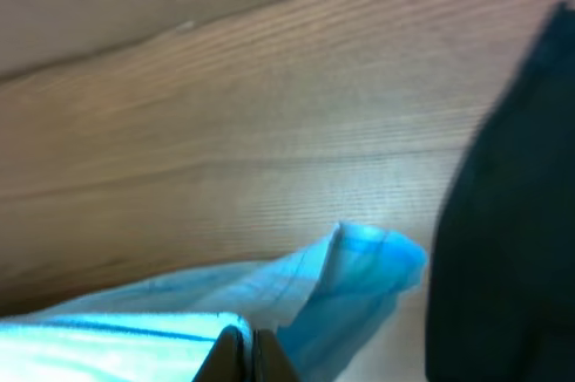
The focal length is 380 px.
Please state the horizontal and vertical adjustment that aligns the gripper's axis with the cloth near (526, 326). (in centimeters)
It's 21.2 cm right and 13.0 cm down in the gripper's frame.
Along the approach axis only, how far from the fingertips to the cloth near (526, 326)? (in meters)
0.155 m forward.
